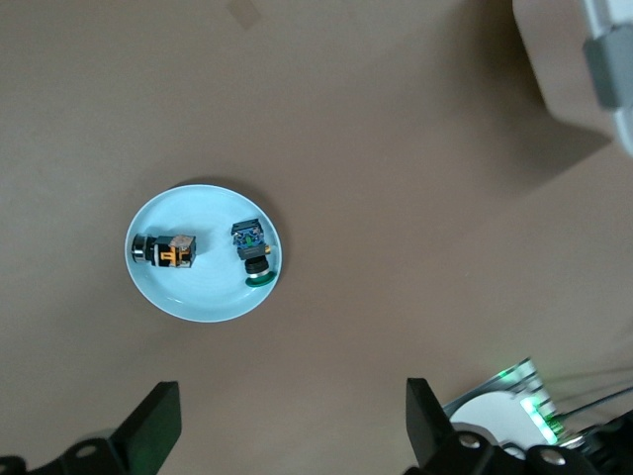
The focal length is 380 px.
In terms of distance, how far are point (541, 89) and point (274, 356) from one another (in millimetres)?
488

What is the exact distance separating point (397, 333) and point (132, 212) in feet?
1.312

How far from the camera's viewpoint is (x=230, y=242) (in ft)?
1.582

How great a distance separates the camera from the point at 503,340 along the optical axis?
60.8 cm

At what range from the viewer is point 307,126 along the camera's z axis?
0.442 m

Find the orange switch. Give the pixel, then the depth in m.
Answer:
(165, 250), 0.442 m

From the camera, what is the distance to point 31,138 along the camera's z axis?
0.409 metres

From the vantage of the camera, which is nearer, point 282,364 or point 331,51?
point 331,51

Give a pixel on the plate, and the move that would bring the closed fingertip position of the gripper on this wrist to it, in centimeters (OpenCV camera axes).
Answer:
[203,289], offset (-14.3, 0.0, 34.0)

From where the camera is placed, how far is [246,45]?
401 millimetres

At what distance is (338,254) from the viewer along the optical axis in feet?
1.677

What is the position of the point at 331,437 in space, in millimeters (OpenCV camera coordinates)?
(21, 330, 642)

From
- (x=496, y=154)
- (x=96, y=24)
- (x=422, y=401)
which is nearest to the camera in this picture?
(x=422, y=401)

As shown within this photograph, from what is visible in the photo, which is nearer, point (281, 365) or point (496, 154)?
point (496, 154)

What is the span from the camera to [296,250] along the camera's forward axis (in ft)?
1.643

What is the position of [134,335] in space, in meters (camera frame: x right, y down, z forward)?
(-0.253, 0.128, 0.519)

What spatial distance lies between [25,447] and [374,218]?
61.3 cm

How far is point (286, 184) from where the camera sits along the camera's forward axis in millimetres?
465

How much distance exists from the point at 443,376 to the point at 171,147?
20.73 inches
